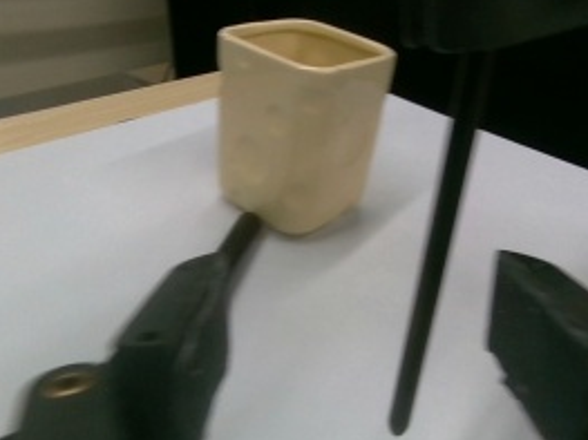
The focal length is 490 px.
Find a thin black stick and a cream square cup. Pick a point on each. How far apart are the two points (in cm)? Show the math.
Thin black stick: pixel (468, 97), depth ≈ 9.0 cm
Cream square cup: pixel (305, 72), depth ≈ 24.0 cm
Difference across the image ≈ 7.0 cm
Depth difference = 24.0 - 9.0 = 15.0 cm
Straight-line distance = sqrt(difference across the image^2 + depth difference^2) = sqrt(7.0^2 + 15.0^2) = 16.6 cm
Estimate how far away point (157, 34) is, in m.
1.600
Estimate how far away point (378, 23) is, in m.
0.989
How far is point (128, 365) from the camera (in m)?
0.070
